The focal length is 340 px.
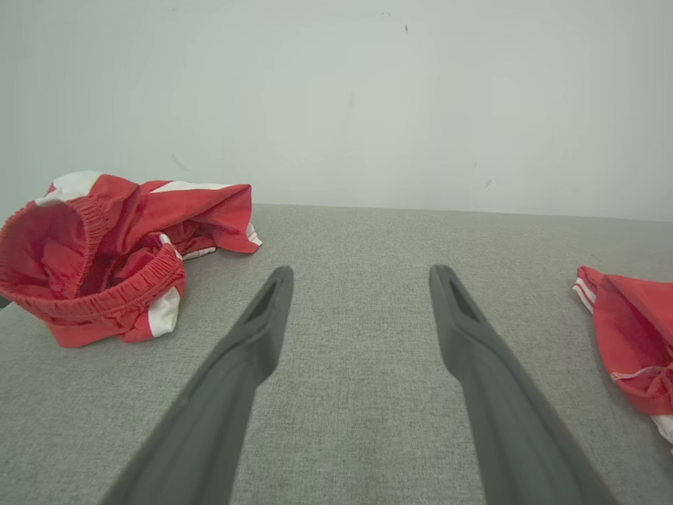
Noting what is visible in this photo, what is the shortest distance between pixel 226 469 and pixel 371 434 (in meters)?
0.146

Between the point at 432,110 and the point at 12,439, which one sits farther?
the point at 432,110

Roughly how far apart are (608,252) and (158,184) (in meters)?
0.482

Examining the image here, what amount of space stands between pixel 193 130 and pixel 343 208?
333 mm

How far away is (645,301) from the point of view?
0.736ft

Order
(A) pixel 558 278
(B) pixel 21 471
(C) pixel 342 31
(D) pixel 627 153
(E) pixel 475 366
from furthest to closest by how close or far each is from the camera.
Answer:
(D) pixel 627 153
(C) pixel 342 31
(A) pixel 558 278
(B) pixel 21 471
(E) pixel 475 366

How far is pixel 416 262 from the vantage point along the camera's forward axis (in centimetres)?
33.1

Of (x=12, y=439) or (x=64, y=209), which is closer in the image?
(x=12, y=439)

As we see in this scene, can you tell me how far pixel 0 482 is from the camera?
17.4cm

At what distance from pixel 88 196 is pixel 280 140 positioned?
0.411 metres

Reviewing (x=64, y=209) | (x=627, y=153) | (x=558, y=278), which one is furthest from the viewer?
(x=627, y=153)

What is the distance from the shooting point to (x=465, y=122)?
1.920ft

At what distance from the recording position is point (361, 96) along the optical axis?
1.893 ft

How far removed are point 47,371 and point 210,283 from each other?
12.9 centimetres

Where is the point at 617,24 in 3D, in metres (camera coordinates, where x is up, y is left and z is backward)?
(0.370, -0.454, -0.506)

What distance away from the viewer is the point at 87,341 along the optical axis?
0.248m

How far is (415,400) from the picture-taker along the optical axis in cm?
20.4

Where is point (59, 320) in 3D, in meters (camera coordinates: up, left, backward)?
(-0.047, 0.189, -0.233)

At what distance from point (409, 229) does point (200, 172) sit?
434 millimetres

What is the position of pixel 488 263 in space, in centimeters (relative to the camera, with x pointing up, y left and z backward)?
(-1.1, -15.4, -32.9)

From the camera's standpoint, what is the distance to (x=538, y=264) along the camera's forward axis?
0.330 metres

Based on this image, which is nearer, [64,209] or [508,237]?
[64,209]

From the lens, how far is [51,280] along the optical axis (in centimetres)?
24.9
